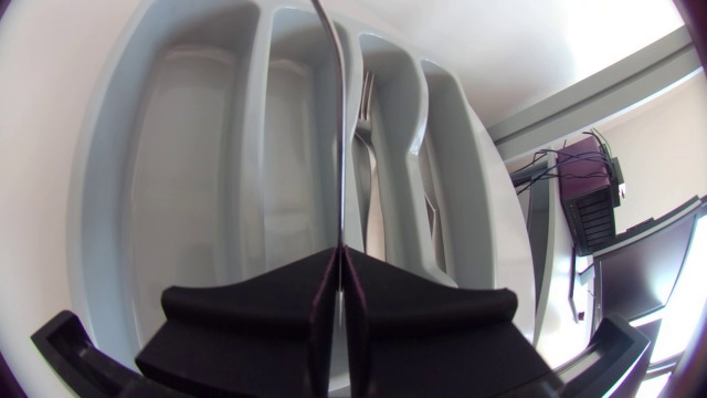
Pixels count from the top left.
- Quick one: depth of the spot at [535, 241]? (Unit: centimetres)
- Looks like 54.0 cm.
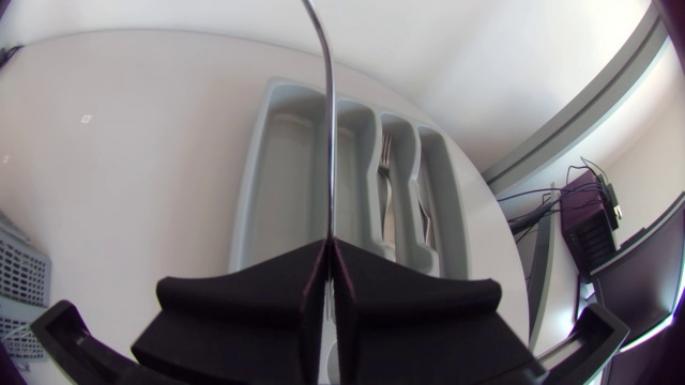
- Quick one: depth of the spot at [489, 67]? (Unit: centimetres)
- Looks like 45.4 cm.
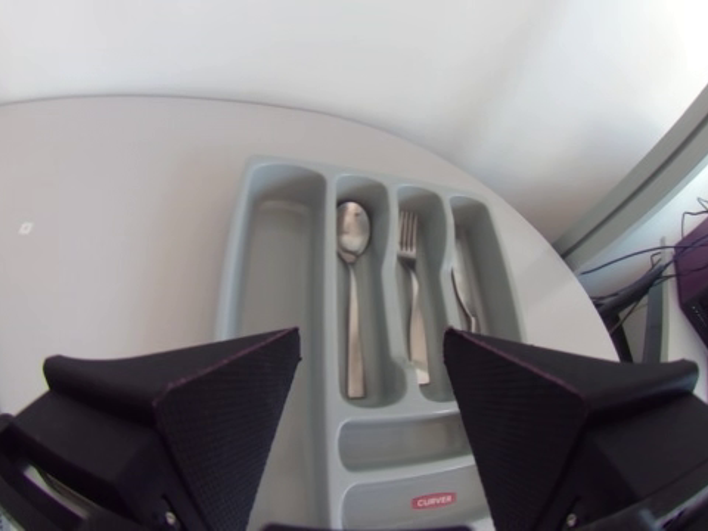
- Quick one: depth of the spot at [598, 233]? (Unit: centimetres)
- Looks like 41.3 cm.
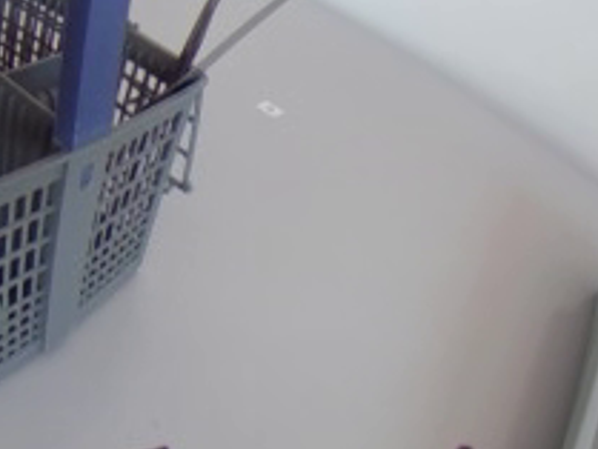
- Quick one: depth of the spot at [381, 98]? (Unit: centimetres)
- Looks like 59.2 cm.
